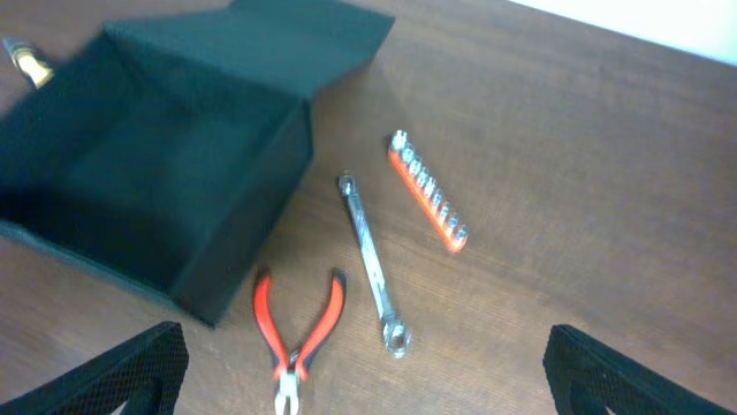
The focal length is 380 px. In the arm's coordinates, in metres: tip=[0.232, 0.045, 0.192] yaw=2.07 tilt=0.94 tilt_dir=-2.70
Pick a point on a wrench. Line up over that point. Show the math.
Wrench: at (397, 336)
Spot straight below the gripper: (344, 390)
Error right in the picture ≈ 0.041 m
Error up in the picture ≈ 0.039 m
Picture right, in the arm's axes = (cos(yaw), sin(yaw)) = (cos(2.07), sin(2.07)) = (-0.479, 0.878)
Picture up, in the arm's axes = (-sin(yaw), cos(yaw)) = (-0.878, -0.479)
Move = error right * picture right + error up * picture up = 0.041 * (-0.479, 0.878) + 0.039 * (-0.878, -0.479) = (-0.054, 0.017) m
Target = tip + move = (0.232, 0.045) + (-0.054, 0.017) = (0.178, 0.062) m
Distance to move = sqrt((-0.054)^2 + 0.017^2) = 0.057 m
Lined up before moving (within 0.02 m)? 0.057 >= 0.02, so no
